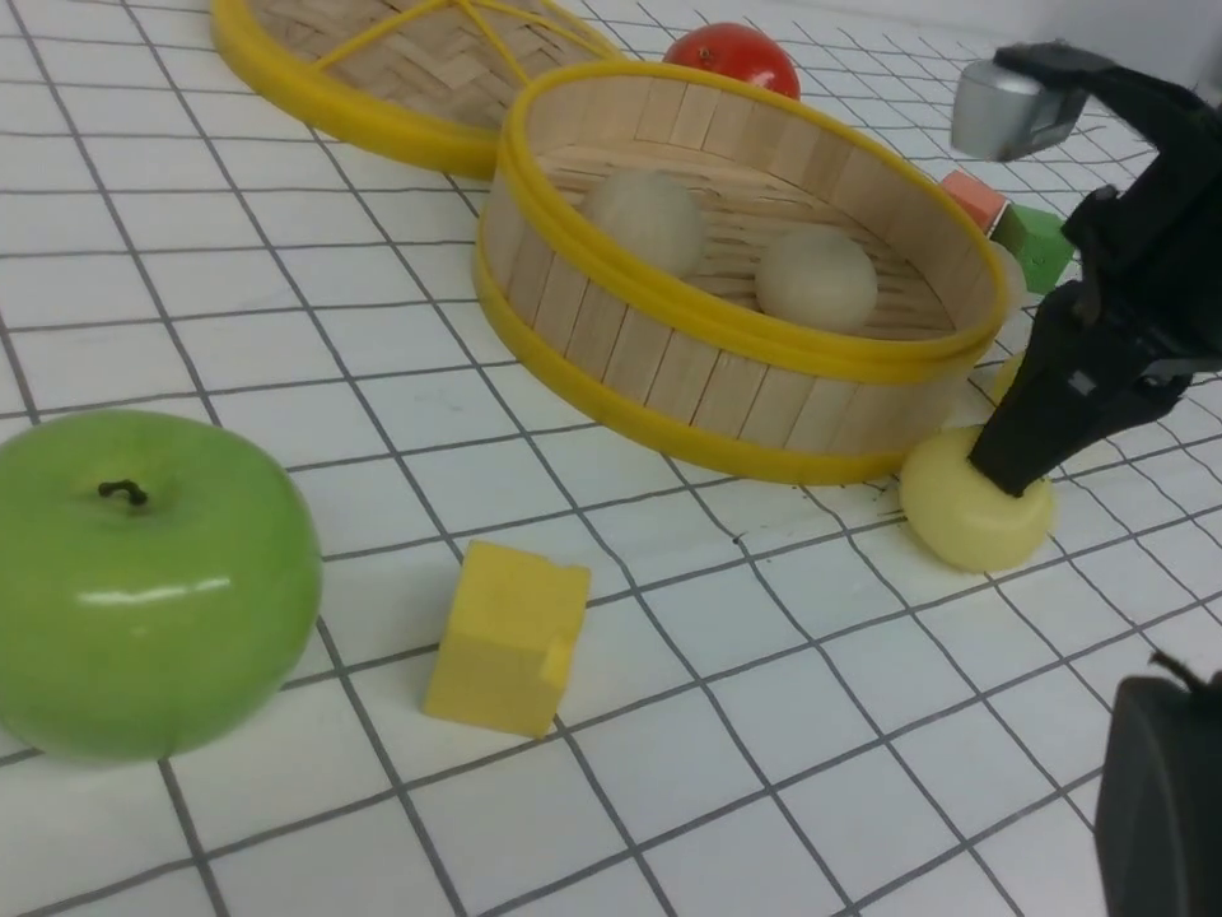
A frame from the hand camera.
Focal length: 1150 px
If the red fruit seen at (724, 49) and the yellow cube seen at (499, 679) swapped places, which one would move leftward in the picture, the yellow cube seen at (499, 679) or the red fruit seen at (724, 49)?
the red fruit

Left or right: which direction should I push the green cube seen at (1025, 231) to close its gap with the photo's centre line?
left

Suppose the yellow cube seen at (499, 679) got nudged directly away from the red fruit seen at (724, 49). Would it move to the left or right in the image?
left

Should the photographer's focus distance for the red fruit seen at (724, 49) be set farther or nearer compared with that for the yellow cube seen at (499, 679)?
farther

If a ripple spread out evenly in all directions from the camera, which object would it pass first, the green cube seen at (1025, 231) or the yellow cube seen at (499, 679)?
the yellow cube

